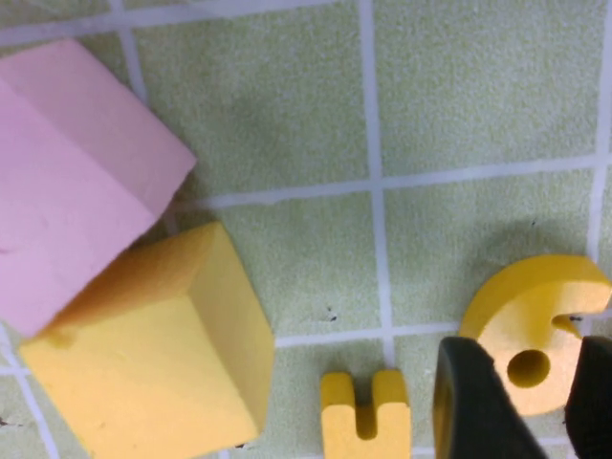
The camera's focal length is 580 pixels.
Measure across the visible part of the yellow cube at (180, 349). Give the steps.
Real span ~ 4.8 cm
Edges: (57, 406), (262, 312)
Span in the image = sqrt((262 - 57)**2 + (406 - 312)**2) = 226 px
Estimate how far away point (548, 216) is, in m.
0.133
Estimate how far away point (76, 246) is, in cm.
9.7
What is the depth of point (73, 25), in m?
0.118
